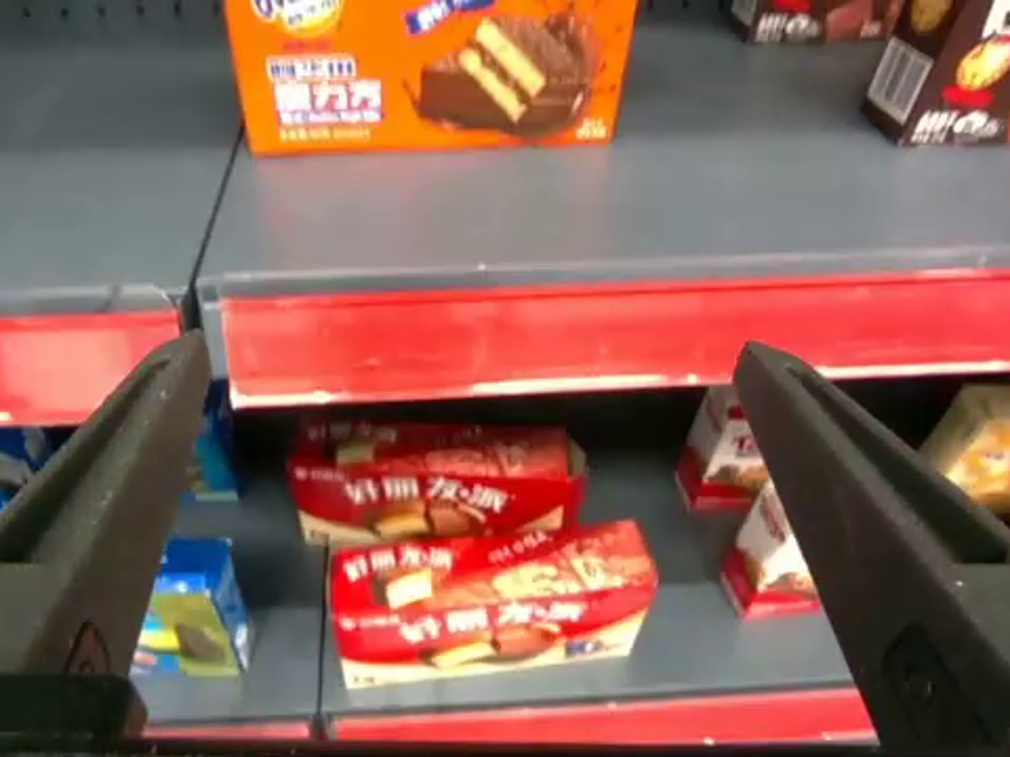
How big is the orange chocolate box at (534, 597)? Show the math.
Real size ≈ 21.1 cm
Endpoints: (333, 619), (655, 584)
Size in the image = √((655 - 333)² + (619 - 584)²) = 324 px
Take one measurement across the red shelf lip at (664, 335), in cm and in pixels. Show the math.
Real size ≈ 3.5 cm
Endpoints: (662, 282), (666, 385)
Size in the image = √((666 - 662)² + (385 - 282)²) = 103 px
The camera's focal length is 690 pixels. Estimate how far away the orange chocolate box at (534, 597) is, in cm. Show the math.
Distance from the camera = focal length · real size / size in the image = 690 · 21.1 / 324 = 44.9 cm
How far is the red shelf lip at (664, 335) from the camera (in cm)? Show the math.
Distance from the camera = focal length · real size / size in the image = 690 · 3.5 / 103 = 23.4 cm
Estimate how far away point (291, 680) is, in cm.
50.3
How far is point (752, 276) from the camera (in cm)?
22.9
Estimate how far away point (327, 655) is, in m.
0.515
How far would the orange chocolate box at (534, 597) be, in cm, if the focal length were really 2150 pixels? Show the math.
Distance from the camera = focal length · real size / size in the image = 2150 · 21.1 / 324 = 140.0 cm
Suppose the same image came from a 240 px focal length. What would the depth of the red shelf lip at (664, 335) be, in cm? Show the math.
Distance from the camera = focal length · real size / size in the image = 240 · 3.5 / 103 = 8.2 cm
